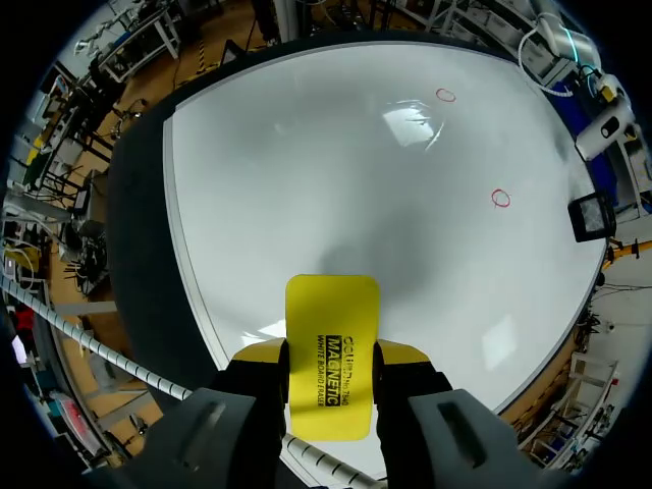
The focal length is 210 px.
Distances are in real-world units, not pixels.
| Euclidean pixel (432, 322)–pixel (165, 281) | 11 inches. |
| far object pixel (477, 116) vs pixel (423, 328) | Pixel (477, 116). |
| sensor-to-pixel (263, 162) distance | 8 inches. |
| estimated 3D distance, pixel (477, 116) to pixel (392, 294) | 11 inches. |
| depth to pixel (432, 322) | 7 inches. |
